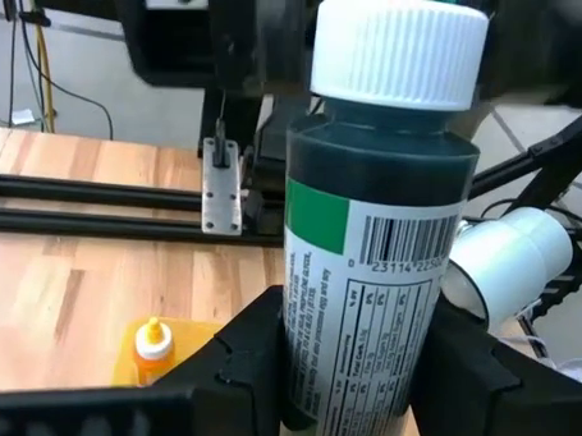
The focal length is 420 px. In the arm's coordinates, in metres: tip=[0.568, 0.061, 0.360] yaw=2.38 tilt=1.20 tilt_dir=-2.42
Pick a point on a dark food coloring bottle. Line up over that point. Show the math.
Dark food coloring bottle: at (376, 230)
Going straight down, the gripper lands at: (347, 306)
Error right in the image: about -0.009 m, ignoring height (the point only appears right of the landing spot because of the viewpoint)
Error up in the image: about -0.020 m, ignoring height (the point only appears above the landing spot because of the viewpoint)
Image right, in the arm's axes = (cos(yaw), sin(yaw)) = (cos(2.38), sin(2.38)) = (-0.724, 0.690)
Image up, in the arm's axes = (-sin(yaw), cos(yaw)) = (-0.690, -0.724)
Move = error right * image right + error up * image up = -0.009 * (-0.724, 0.690) + (-0.020) * (-0.690, -0.724) = (0.020, 0.008) m
New position = tip + move = (0.568, 0.061) + (0.020, 0.008) = (0.588, 0.069) m
Length of the move = sqrt(0.020^2 + 0.008^2) = 0.022 m
Lined up already (within 0.02 m)? 0.022 >= 0.02, so no
